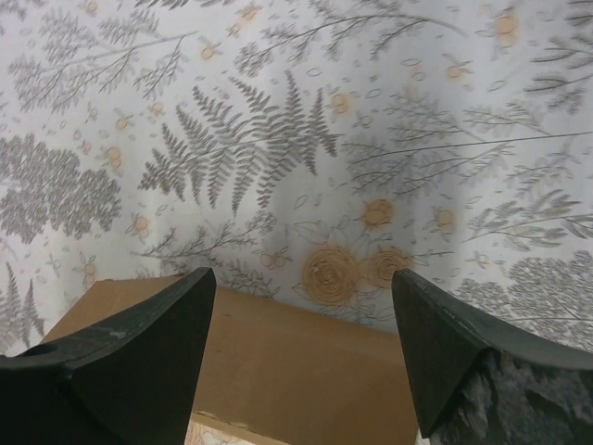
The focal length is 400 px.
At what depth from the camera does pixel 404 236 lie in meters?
0.28

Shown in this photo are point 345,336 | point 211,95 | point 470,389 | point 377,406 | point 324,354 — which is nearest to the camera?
point 470,389

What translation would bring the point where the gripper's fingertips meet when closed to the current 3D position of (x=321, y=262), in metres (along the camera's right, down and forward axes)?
(0.016, 0.009, 0.139)

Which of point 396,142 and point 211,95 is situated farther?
point 211,95

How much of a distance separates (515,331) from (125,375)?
82mm

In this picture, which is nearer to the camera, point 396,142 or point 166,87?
point 396,142

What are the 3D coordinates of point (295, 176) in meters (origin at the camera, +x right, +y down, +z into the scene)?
(-0.001, -0.033, 0.290)

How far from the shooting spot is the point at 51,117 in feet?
1.09

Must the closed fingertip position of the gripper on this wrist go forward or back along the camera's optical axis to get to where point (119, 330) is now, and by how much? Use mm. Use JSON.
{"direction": "back", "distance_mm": 62}

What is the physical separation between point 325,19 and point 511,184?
170 millimetres

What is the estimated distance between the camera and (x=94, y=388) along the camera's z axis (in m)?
0.07

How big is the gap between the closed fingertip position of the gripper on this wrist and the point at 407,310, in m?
0.04

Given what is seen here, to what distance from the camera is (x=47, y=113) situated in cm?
33.2

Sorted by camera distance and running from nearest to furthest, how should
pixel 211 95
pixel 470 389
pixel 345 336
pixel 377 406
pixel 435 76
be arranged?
pixel 470 389 → pixel 377 406 → pixel 345 336 → pixel 435 76 → pixel 211 95

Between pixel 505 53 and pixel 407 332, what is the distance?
0.22 m

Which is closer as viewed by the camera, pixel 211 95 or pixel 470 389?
pixel 470 389

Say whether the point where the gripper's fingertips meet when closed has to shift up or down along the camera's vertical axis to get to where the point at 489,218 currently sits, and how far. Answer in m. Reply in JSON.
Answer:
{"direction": "up", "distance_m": 0.023}

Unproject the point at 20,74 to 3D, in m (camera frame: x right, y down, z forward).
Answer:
(-0.229, -0.123, 0.336)

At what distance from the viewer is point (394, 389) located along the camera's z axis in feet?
0.61

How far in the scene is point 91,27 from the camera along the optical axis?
1.055 feet

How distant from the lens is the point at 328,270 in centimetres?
28.7

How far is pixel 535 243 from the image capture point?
258mm

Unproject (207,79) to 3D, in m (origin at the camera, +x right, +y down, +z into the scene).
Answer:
(-0.067, -0.107, 0.302)

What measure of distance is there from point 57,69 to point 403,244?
1.007 ft

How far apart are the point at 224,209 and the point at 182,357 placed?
19.8cm

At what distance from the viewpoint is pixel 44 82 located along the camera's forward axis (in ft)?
1.09

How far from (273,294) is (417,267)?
105 mm
